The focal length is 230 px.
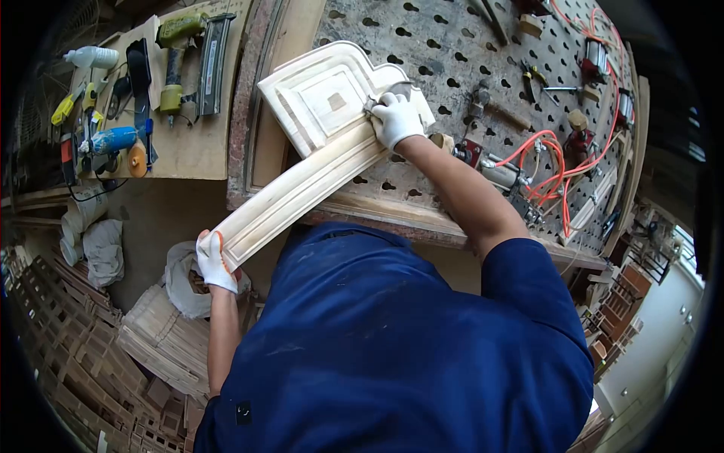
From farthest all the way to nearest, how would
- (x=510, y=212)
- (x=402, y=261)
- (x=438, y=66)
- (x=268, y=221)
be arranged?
(x=438, y=66) > (x=268, y=221) > (x=402, y=261) > (x=510, y=212)

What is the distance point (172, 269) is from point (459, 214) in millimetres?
1553

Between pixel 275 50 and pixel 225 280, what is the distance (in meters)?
0.503

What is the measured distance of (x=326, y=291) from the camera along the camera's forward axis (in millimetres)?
275

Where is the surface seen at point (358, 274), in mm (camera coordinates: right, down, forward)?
(4, 69, 301)

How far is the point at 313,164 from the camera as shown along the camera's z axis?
45.7 cm

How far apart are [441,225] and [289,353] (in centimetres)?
57.3

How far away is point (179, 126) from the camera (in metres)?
0.418

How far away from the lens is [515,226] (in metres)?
0.265

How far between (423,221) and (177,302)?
141.9 cm

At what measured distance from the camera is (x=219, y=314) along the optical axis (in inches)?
14.28

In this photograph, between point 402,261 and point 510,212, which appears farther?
point 402,261

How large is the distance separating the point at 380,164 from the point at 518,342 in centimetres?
57.1

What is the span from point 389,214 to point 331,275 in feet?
1.152

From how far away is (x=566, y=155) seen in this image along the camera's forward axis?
0.624m

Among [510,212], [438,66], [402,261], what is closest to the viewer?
[510,212]

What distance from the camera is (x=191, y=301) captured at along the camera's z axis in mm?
1085

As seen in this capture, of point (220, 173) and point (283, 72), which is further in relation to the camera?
point (220, 173)

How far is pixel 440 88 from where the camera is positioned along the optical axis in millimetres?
533

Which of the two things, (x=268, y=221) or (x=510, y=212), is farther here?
(x=268, y=221)

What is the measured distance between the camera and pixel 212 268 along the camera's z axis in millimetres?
382

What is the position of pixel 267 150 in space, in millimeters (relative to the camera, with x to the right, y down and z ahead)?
(-215, -175, 524)

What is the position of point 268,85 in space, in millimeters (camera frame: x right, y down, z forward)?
(-169, -264, 377)
